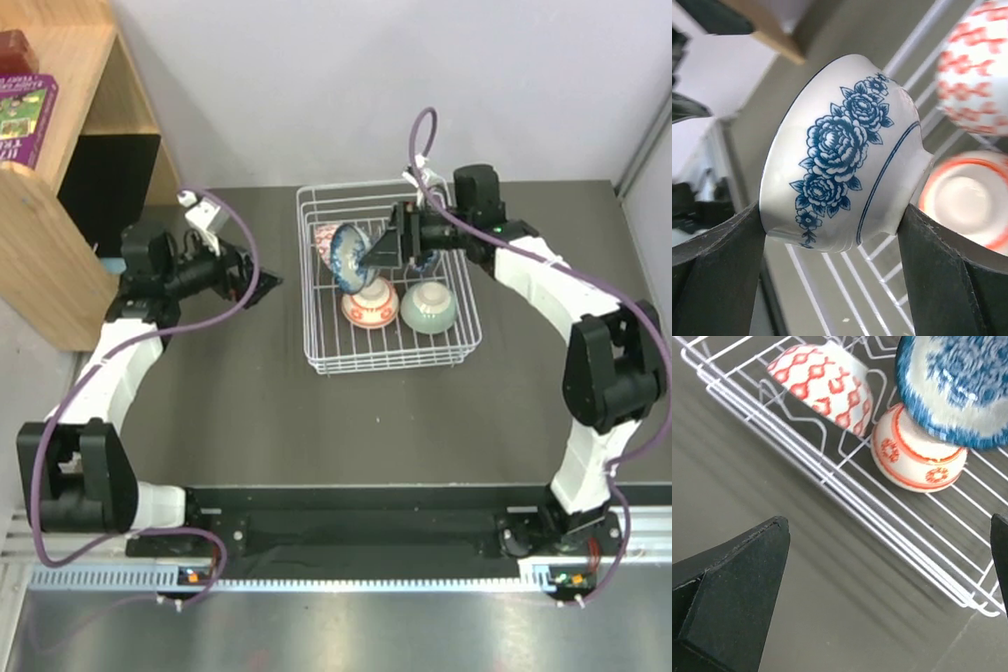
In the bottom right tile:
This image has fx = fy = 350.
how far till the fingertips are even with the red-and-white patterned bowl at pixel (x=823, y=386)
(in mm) 174
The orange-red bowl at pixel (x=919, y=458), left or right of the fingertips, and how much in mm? 32 right
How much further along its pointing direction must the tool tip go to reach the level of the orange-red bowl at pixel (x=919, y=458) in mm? 162
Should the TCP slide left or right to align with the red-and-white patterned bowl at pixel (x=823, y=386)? left
